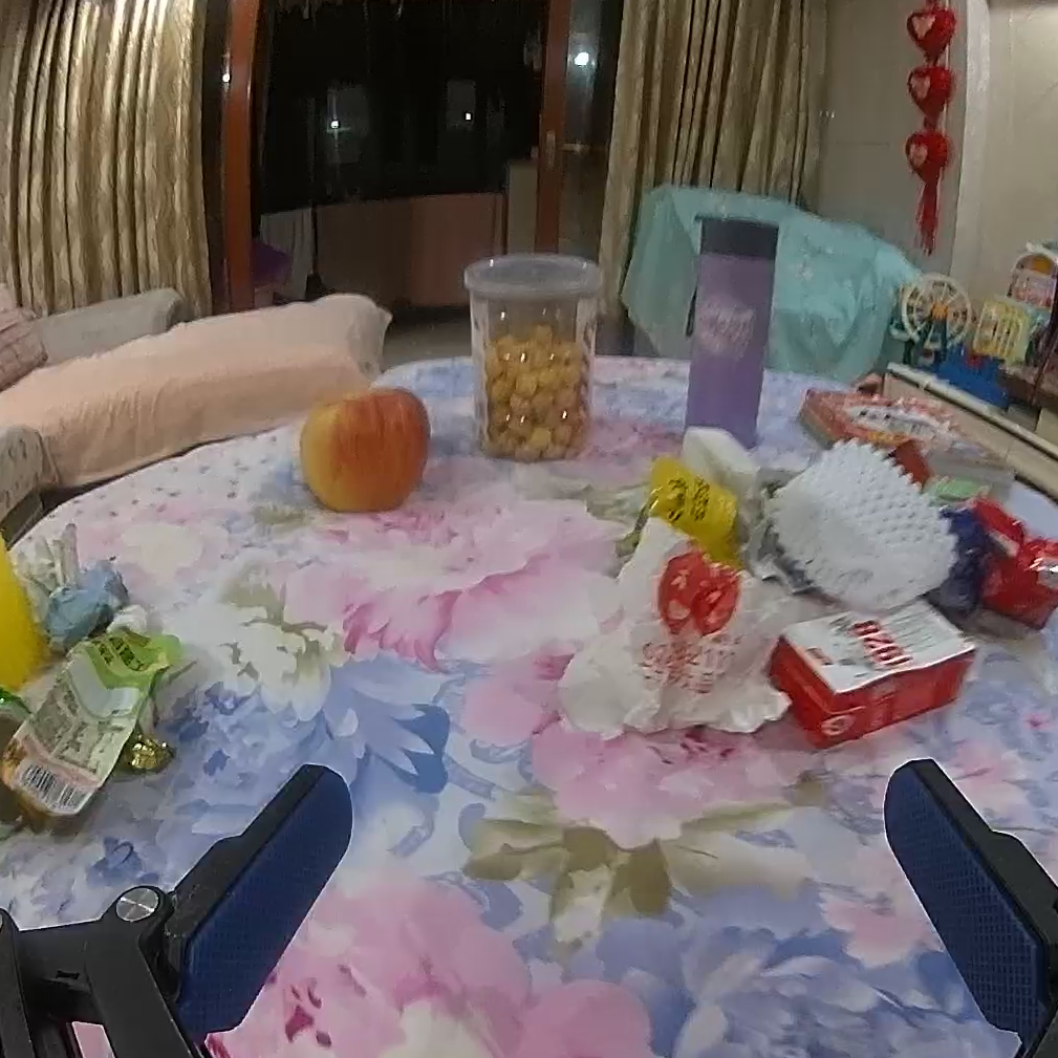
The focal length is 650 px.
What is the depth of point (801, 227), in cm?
205.3
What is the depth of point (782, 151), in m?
2.370
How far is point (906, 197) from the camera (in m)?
1.979
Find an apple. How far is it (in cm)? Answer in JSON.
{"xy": [366, 448], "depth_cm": 37.7}
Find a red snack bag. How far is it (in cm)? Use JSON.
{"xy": [1022, 559], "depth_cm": 29.4}
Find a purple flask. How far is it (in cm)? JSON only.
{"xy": [730, 335], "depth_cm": 47.6}
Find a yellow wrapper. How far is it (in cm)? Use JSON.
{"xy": [693, 508], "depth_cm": 32.4}
